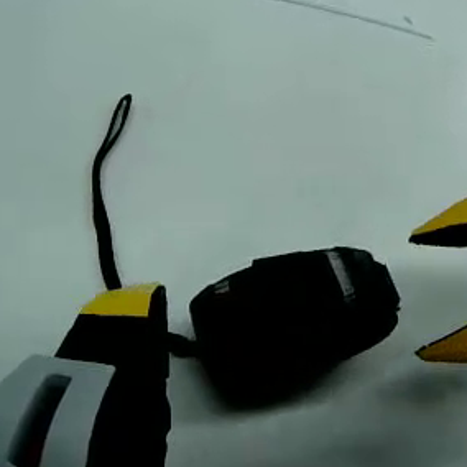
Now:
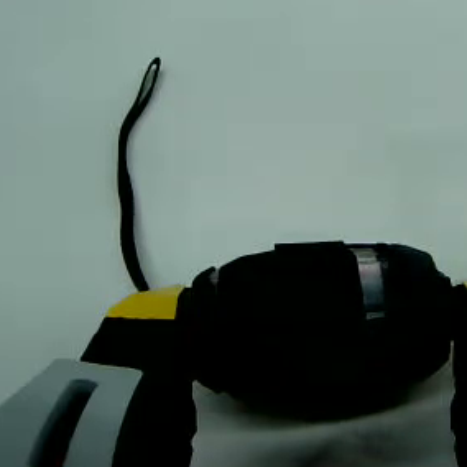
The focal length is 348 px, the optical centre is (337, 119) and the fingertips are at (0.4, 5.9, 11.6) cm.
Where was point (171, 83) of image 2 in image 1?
[141, 118]
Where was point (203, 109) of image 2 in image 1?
[171, 150]
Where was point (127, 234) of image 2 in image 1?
[106, 258]
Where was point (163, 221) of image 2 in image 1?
[138, 244]
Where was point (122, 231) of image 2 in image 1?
[100, 255]
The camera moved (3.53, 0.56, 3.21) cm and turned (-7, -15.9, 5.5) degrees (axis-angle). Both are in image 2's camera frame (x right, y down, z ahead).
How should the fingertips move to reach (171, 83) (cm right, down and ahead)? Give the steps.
Match in image 1: (141, 118)
Lens distortion: too large to triangulate
Depth ≈ 20.9 cm
Right of the camera ≈ -10.9 cm
Down from the camera ≈ -2.4 cm
From the fingertips = (right, down, depth) − fingertips = (-10.9, -2.4, 20.9) − (0.4, 5.9, 11.6) = (-11.3, -8.3, 9.3) cm
Between the fingers? no
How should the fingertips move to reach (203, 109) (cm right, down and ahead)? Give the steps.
Match in image 1: (171, 150)
Lens distortion: too large to triangulate
Depth ≈ 20.0 cm
Right of the camera ≈ -8.2 cm
Down from the camera ≈ -0.6 cm
From the fingertips = (right, down, depth) − fingertips = (-8.2, -0.6, 20.0) − (0.4, 5.9, 11.6) = (-8.6, -6.5, 8.4) cm
Between the fingers? no
